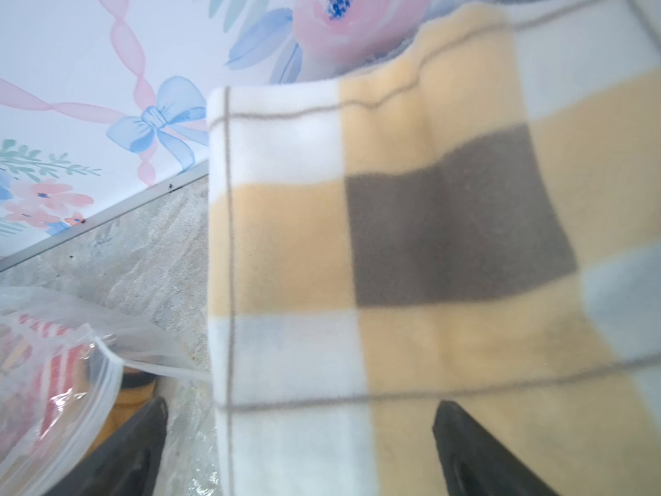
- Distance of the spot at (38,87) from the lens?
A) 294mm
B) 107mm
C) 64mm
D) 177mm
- A)
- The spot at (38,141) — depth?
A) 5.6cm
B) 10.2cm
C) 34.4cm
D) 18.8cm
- C)
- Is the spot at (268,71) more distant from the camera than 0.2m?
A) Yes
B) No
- A)
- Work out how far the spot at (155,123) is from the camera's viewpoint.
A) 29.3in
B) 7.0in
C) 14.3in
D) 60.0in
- C)
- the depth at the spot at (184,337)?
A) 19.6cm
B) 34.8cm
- B)
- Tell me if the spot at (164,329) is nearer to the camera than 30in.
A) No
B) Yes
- B)
